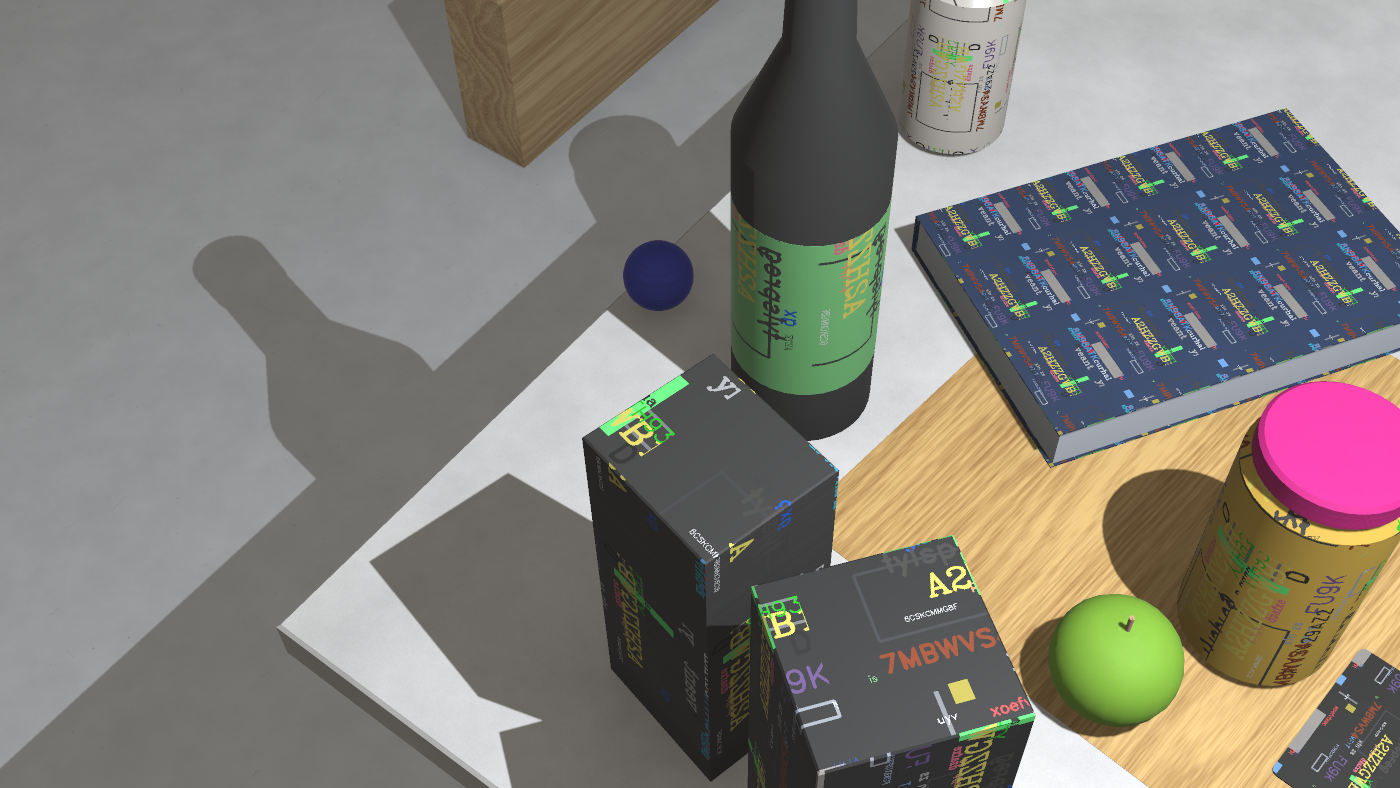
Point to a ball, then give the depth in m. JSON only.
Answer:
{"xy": [658, 275], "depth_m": 0.868}

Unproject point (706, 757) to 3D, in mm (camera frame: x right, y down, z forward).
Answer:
(3, 162, 705)

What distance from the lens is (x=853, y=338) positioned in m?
0.79

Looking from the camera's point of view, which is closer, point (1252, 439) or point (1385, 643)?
point (1252, 439)

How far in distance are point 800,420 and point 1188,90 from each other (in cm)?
37.7

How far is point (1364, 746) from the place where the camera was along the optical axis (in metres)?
0.73

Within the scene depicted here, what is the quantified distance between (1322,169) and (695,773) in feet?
1.68

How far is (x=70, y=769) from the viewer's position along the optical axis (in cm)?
148.4

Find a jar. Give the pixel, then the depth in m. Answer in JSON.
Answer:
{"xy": [1295, 534], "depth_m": 0.650}

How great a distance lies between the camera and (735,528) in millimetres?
583

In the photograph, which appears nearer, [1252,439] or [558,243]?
[1252,439]

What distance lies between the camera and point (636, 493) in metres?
0.59

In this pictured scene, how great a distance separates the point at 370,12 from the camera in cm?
216.9

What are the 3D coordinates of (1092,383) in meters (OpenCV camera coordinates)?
(0.204, -0.005, 0.824)

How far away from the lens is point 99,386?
176.9cm

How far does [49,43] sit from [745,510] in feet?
6.12

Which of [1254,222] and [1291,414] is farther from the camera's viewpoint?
[1254,222]

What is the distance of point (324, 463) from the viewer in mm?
1699

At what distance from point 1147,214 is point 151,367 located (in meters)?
1.25
